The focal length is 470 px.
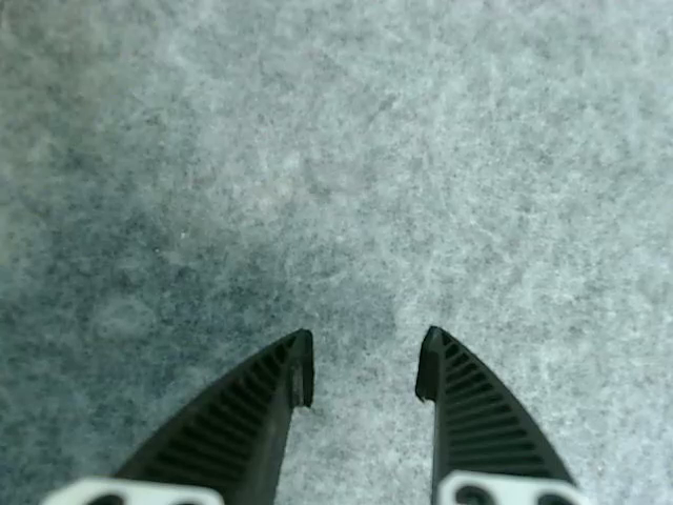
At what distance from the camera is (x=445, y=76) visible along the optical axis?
0.497 feet

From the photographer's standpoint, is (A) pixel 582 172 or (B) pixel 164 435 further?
(A) pixel 582 172

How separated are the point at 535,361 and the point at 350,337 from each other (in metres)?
0.058

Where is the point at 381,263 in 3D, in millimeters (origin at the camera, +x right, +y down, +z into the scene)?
(10, 3, 142)

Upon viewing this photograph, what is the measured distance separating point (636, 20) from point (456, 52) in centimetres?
7.1

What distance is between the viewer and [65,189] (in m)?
0.129

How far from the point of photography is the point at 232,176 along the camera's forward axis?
0.449 ft

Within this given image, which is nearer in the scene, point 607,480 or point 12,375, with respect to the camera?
point 12,375

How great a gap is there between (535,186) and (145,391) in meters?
0.130

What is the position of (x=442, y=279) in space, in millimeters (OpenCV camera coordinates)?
(28, 8, 145)

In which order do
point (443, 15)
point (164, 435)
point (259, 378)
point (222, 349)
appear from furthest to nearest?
point (443, 15) > point (222, 349) > point (259, 378) > point (164, 435)

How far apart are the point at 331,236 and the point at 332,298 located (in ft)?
0.060

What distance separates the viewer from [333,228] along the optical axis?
14.0 cm

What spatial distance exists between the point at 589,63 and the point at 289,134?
10.5 centimetres

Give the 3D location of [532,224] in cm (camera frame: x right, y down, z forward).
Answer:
(5.8, -0.9, 15.1)

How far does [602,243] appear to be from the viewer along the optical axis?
0.154 m

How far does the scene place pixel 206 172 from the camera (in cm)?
13.6

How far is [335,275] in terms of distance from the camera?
13.9cm

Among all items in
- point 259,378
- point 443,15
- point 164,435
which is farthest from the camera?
point 443,15

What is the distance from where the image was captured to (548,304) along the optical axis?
149 mm

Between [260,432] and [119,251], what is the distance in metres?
0.070

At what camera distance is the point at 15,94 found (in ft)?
0.429

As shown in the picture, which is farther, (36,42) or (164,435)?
(36,42)
